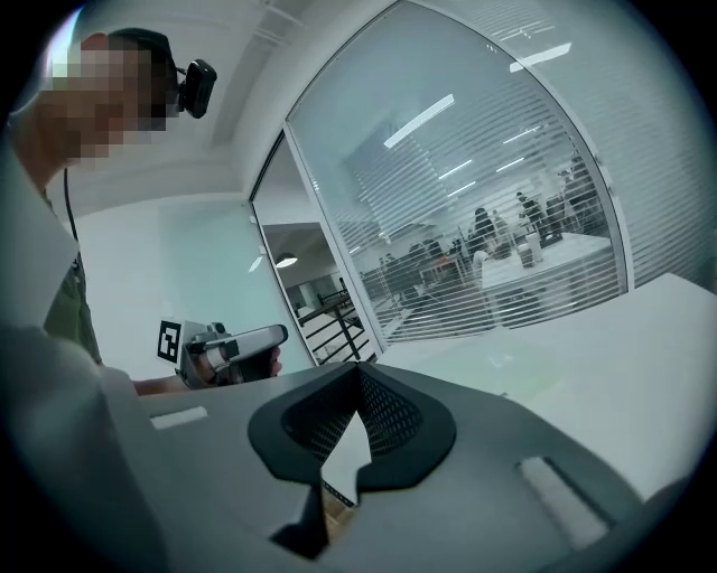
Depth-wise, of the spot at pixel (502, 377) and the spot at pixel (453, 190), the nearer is the spot at pixel (502, 377).
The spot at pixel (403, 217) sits 61.3 cm from the camera.
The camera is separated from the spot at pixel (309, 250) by 325.5 cm.
